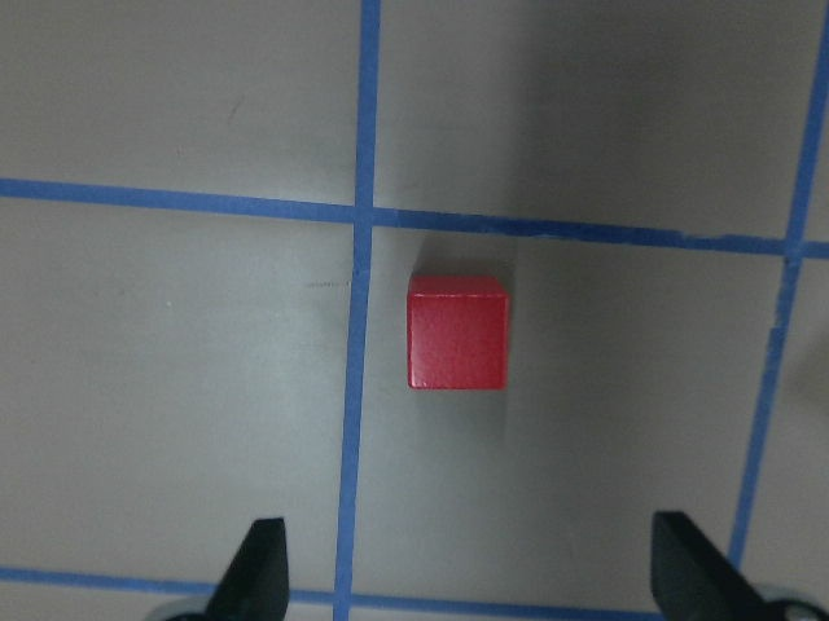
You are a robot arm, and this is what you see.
wrist camera: gripper needs up or down to point at the red block at <456, 313>?
Up
Along the gripper's forward direction, how far do the fingertips have left to the red block at <456, 313>? A rough figure will do.
100 millimetres
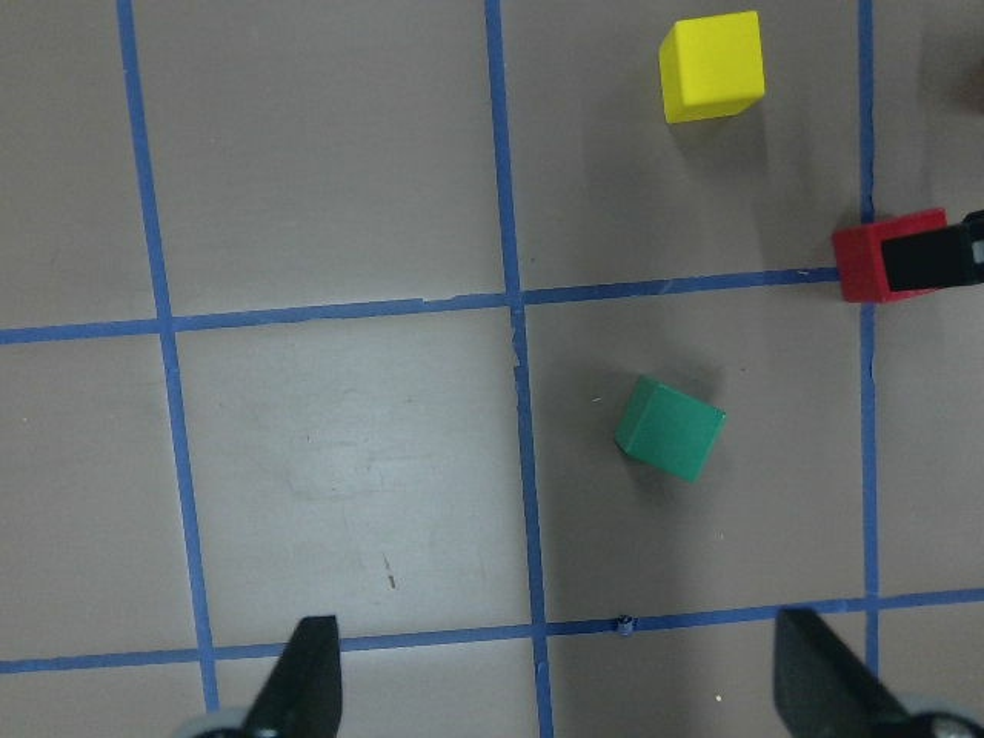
wrist camera: gripper needs up or down to point at the red block at <855, 245>?
Up
Along the gripper's forward direction, how far do the fingertips have left to the red block at <855, 245>? A rough figure will do.
309 millimetres
